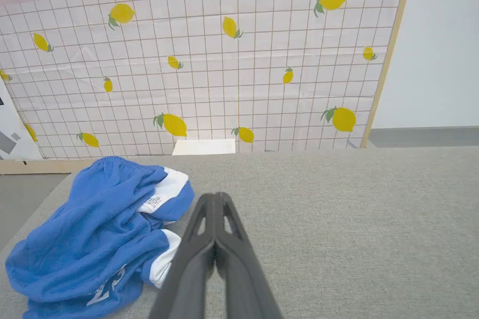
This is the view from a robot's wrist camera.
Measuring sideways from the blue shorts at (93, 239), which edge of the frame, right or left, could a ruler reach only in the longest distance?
right
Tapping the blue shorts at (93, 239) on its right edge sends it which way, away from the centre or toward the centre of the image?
away from the centre
